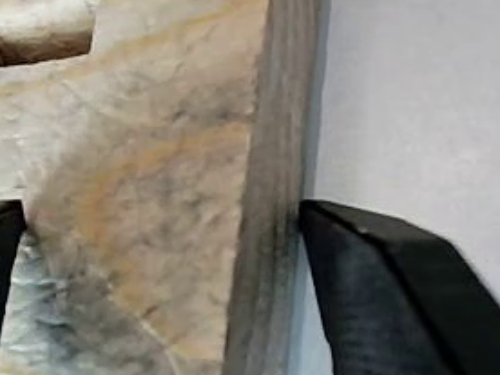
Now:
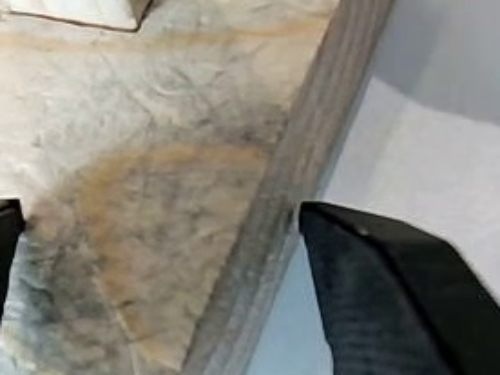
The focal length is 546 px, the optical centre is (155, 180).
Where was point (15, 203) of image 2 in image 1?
on the gripper
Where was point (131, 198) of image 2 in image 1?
moved
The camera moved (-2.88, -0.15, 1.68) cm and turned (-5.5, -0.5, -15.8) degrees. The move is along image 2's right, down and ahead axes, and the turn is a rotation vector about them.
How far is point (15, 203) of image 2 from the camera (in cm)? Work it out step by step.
Same point in image 1: it moves with the camera, so can't triangulate
Depth by eye ≈ 9.3 cm
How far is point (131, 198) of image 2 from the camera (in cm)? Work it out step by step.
Same point in image 1: it moved, so can't triangulate
Depth by eye ≈ 9.7 cm
